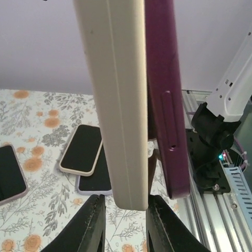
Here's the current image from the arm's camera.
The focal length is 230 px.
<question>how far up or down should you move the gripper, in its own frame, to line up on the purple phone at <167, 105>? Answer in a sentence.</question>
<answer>To bring the jaws onto the purple phone at <167, 105> vertically in the wrist view, the gripper should travel 52 mm up.</answer>
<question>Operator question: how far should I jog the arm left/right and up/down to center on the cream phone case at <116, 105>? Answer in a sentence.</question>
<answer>Aiming the tool tip at the cream phone case at <116, 105> without moving forward requires 3 mm to the left and 53 mm up.</answer>
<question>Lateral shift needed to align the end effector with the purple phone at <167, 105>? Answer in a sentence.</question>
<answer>The left/right gap between the gripper fingers and the purple phone at <167, 105> measures 10 mm to the right.</answer>
